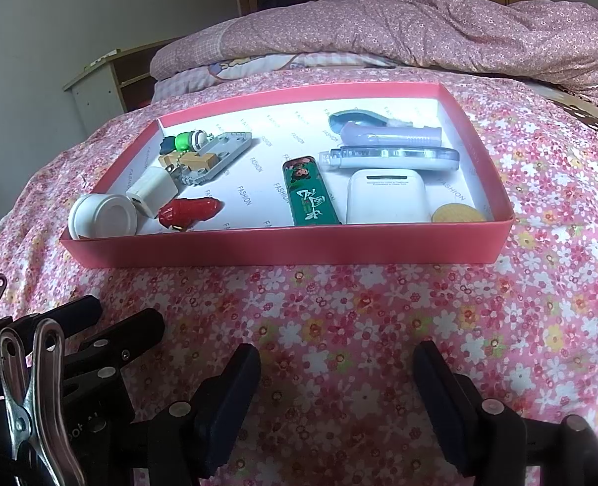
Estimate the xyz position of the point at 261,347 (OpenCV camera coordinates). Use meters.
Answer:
(-0.018, 0.046, 0.130)

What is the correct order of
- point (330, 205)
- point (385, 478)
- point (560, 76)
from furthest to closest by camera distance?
1. point (560, 76)
2. point (330, 205)
3. point (385, 478)

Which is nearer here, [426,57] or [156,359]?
[156,359]

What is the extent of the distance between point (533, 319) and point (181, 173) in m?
0.25

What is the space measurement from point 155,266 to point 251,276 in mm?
67

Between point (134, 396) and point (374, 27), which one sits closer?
point (134, 396)

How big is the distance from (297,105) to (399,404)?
0.25m

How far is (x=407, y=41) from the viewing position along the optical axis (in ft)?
1.91

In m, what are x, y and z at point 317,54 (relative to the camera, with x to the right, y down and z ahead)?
(0.033, -0.487, 0.678)

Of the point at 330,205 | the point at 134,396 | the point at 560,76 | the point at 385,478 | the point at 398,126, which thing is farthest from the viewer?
the point at 560,76

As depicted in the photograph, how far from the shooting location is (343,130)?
208 mm

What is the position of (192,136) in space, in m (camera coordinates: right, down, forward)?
(-0.096, -0.095, 0.250)

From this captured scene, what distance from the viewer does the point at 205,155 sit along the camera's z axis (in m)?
0.22

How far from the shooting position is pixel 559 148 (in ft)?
0.51

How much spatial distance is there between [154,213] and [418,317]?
0.19m

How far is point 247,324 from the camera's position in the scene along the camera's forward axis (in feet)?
0.46

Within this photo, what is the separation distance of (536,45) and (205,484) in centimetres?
79.0

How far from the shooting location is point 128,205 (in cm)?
18.8

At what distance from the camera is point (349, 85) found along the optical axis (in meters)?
0.24

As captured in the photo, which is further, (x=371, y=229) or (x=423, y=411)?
(x=371, y=229)

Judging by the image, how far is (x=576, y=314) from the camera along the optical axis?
99 millimetres

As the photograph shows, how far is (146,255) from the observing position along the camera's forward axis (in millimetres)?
166

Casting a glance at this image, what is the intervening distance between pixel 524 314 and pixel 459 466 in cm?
8.9
